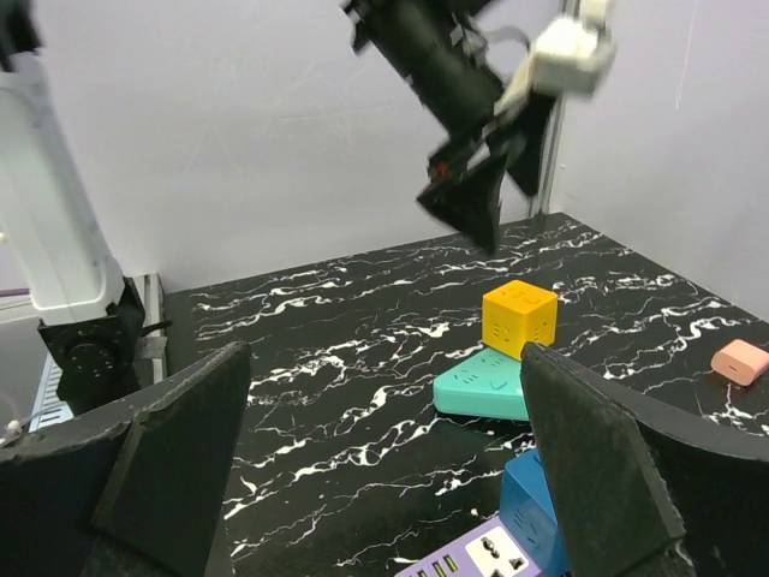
Q1. After a horizontal flip of this photo, the gripper would be on which side of the teal power strip: left or right?
[a] right
[b] left
A1. [a] right

Q2. If this photo were flipped top-to-bottom, on which side of centre would the yellow socket cube located at column 519, row 315 be: left or right?
[a] right
[b] left
A2. [a] right

Q3. Which direction, left or right, do you sweep the teal power strip to get it closer to the gripper, as the camera sees it?
[a] right
[b] left
A3. [b] left

